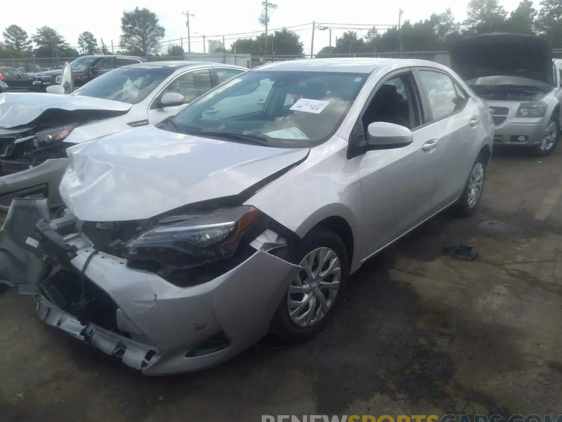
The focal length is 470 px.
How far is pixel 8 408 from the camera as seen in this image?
2.40 meters

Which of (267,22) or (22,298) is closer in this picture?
(22,298)

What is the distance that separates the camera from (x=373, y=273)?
397 centimetres

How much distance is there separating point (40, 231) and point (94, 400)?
998mm

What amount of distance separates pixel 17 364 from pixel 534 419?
112 inches

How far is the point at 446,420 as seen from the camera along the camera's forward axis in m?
2.40

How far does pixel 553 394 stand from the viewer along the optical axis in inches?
101

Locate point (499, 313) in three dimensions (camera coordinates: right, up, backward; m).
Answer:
(1.54, -0.72, -3.37)

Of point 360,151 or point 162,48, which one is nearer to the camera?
point 360,151

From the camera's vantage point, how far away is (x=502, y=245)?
457 centimetres

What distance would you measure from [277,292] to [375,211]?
110 centimetres

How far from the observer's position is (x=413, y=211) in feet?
12.6

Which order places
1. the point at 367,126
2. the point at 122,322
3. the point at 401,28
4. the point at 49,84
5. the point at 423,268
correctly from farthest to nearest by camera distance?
the point at 401,28, the point at 49,84, the point at 423,268, the point at 367,126, the point at 122,322

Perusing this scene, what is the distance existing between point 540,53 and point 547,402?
7237mm

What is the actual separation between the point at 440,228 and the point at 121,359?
3.66m

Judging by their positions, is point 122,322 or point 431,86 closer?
point 122,322

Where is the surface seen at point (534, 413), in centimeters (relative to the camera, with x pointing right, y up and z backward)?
(130, -104, -245)

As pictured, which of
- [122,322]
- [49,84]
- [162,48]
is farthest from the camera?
[162,48]

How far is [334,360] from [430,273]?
5.05ft

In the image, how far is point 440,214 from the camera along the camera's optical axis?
5.38 m

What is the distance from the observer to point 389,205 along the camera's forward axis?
11.3ft

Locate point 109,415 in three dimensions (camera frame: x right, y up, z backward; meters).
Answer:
(-0.87, -1.04, -2.37)

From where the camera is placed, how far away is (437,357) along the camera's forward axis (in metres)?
2.87
